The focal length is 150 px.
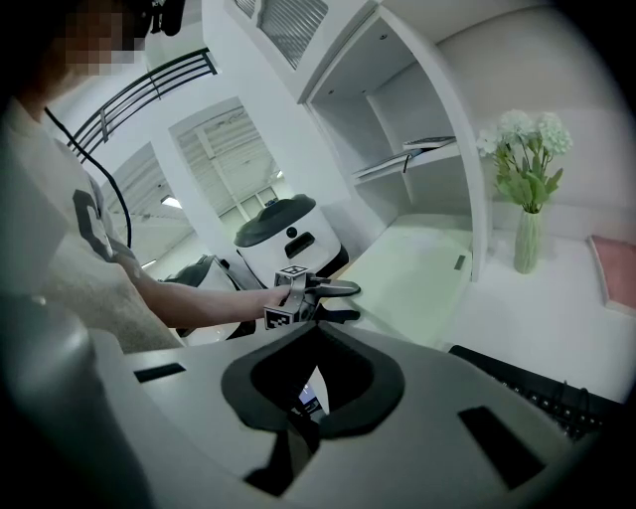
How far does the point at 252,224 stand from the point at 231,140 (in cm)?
248.7

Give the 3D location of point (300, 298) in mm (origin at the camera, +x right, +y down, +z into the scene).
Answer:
(-34, 89, 271)

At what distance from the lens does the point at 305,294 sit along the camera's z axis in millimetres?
293

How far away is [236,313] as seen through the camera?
0.843ft

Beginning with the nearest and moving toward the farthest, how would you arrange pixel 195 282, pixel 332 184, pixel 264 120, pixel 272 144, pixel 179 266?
pixel 195 282 < pixel 332 184 < pixel 264 120 < pixel 272 144 < pixel 179 266

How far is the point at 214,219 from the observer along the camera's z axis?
1.20 metres

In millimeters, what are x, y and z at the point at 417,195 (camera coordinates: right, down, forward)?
(349, -196, 456)

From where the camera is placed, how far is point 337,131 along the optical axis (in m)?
0.32

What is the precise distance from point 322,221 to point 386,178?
1.495 ft

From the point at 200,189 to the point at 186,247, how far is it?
3984 mm

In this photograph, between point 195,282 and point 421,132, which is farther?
point 195,282

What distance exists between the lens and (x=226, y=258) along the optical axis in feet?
4.12

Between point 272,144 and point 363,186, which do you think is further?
point 272,144

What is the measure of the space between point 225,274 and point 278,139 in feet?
3.53

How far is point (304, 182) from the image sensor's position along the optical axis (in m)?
1.11

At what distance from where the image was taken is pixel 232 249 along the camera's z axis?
1286 millimetres

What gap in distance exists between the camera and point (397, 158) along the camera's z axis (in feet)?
0.73

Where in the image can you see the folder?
[418,269]
